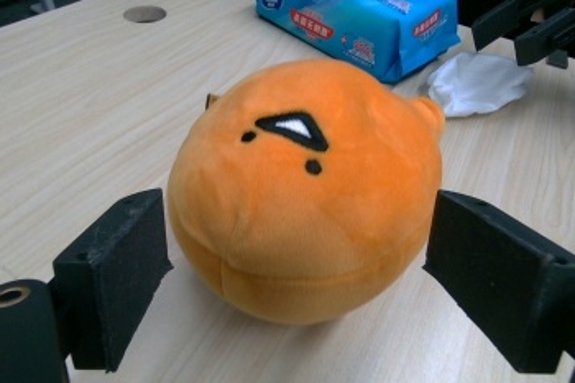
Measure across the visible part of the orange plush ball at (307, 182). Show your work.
True size ≈ 10.6 cm
Edge pixels: (252, 315), (356, 68)
Size in pixels = √((356 − 252)² + (315 − 68)²) = 268 px
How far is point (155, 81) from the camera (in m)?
0.33
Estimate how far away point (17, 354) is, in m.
0.05
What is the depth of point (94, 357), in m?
0.07
